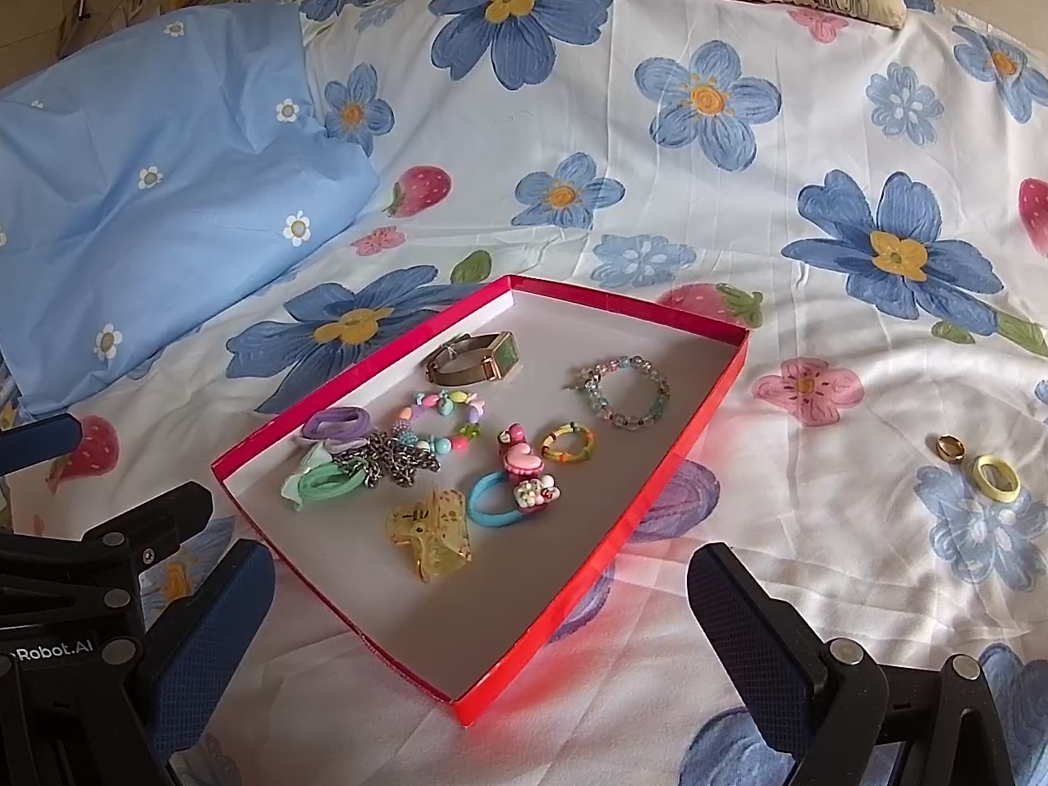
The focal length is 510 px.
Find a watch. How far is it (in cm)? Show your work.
Location: (496, 349)
Edge pixels: (425, 364), (517, 352)
Size in pixels = sqrt((517 - 425)^2 + (364 - 352)^2) = 93 px
Physical size ≈ 6.7 cm
Depth = focal length * physical size / size in pixels = 510 * 6.7 / 93 = 36.7 cm
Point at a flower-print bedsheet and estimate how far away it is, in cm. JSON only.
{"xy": [820, 185], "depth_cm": 46.4}
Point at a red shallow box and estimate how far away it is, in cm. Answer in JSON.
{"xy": [459, 633], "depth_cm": 19.4}
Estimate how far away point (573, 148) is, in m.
0.603
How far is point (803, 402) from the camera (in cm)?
29.0
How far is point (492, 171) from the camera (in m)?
0.667
